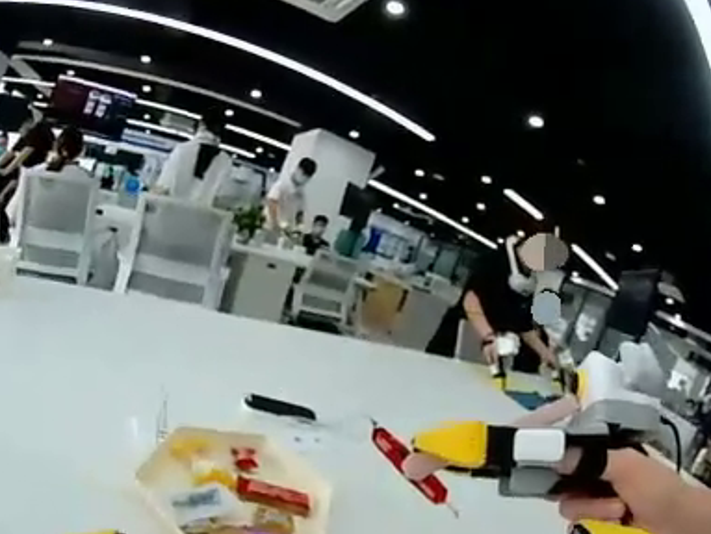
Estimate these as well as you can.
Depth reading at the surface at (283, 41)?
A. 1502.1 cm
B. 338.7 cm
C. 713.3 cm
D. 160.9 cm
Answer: B
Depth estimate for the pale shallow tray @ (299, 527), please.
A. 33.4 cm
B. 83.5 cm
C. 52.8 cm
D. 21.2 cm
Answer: A
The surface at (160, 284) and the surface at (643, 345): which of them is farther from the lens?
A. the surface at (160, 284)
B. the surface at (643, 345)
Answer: A
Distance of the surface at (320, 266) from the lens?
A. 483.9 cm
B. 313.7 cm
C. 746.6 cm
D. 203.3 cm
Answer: B
